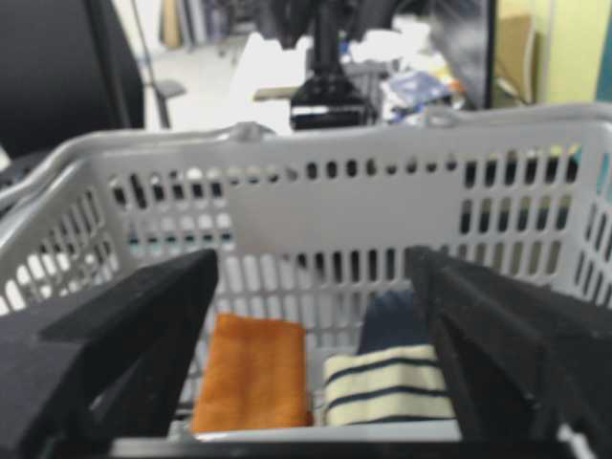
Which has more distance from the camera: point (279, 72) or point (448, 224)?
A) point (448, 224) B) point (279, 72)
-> B) point (279, 72)
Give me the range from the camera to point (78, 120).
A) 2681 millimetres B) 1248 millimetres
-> B) 1248 millimetres
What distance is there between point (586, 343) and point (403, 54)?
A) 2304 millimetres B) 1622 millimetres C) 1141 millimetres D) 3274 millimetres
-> C) 1141 millimetres
